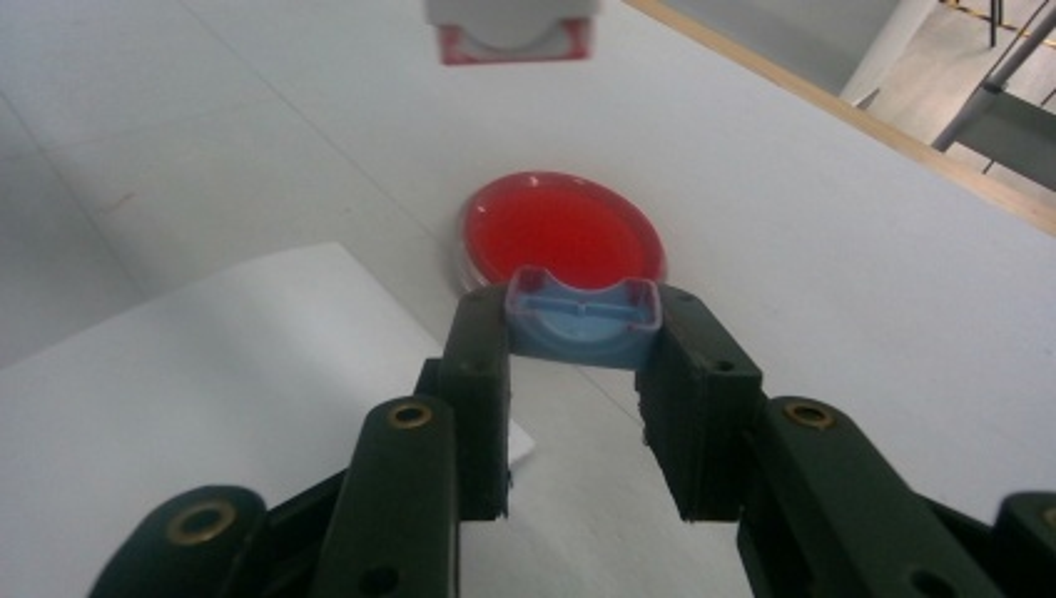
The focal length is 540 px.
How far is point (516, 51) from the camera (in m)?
0.077
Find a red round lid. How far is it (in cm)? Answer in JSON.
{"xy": [549, 220], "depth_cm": 20.6}
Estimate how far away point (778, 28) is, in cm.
146.6
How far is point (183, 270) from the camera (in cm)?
17.4
